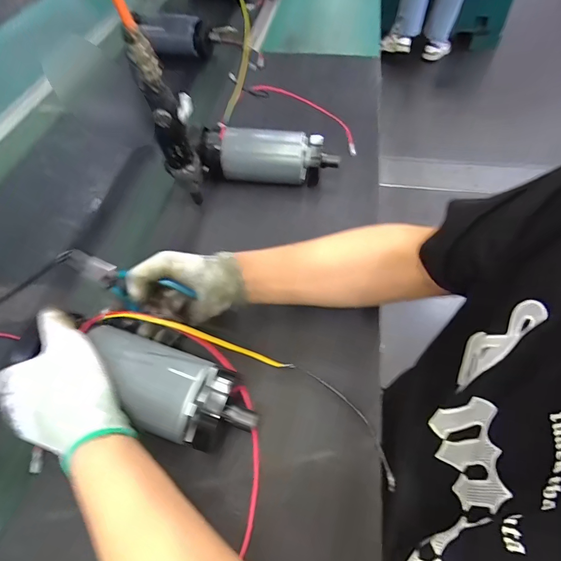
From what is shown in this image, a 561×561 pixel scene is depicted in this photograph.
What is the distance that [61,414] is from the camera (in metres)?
0.29

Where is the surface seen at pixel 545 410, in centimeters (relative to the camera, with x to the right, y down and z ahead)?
(14.9, 7.3, 20.6)

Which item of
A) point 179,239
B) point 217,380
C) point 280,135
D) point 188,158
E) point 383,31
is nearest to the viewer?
point 217,380

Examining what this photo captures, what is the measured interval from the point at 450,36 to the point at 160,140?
1.75 m

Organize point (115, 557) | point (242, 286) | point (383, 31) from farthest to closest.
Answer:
1. point (383, 31)
2. point (242, 286)
3. point (115, 557)

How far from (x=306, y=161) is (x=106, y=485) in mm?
486

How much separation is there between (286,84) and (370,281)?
72.8 cm

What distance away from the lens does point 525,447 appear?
214mm

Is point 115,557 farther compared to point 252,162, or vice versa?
point 252,162

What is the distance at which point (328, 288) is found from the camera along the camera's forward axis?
0.42 meters

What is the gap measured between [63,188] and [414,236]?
61.2 centimetres

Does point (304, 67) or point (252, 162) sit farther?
point (304, 67)

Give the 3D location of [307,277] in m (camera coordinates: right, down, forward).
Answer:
(0.031, -0.004, 0.412)

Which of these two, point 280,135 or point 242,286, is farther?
point 280,135

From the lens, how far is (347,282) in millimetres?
410

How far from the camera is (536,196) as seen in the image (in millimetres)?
270

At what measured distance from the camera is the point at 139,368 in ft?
1.13

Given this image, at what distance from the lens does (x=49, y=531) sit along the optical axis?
334 millimetres

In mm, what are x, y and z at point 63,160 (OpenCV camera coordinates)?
(-416, -229, 702)

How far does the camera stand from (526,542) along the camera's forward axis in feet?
0.56

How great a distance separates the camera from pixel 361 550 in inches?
13.04

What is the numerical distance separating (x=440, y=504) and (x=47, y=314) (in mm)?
377

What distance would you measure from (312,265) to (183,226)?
0.31m
